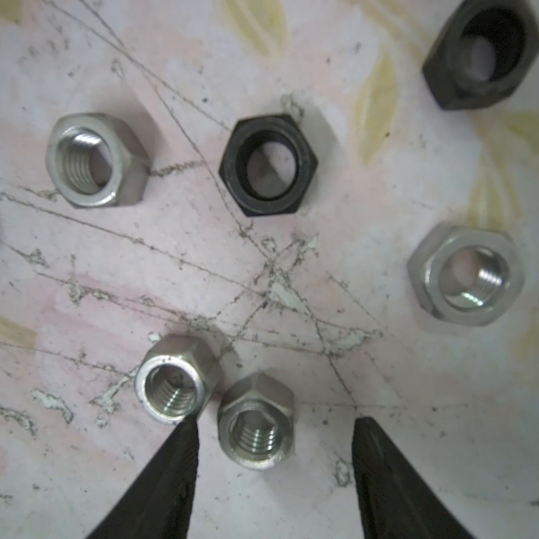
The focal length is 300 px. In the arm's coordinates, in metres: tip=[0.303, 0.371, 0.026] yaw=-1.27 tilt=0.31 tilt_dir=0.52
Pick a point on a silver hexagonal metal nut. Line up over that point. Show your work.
Silver hexagonal metal nut: pixel (255, 422)
Spot straight below the gripper: (274, 437)
Error right in the picture ≈ -0.007 m
Error up in the picture ≈ 0.001 m
Picture right, in the arm's axes = (cos(yaw), sin(yaw)) = (cos(-1.27), sin(-1.27)) = (0.296, -0.955)
Picture up, in the arm's axes = (-sin(yaw), cos(yaw)) = (0.955, 0.296)
Move = error right × picture right + error up × picture up = -0.007 × (0.296, -0.955) + 0.001 × (0.955, 0.296) = (-0.001, 0.007) m
Target = tip + move = (0.303, 0.371) + (-0.001, 0.007) = (0.302, 0.378) m
Distance to move = √((-0.001)² + 0.007²) = 0.007 m
Lined up already (within 0.02 m)? 0.007 < 0.02, so yes
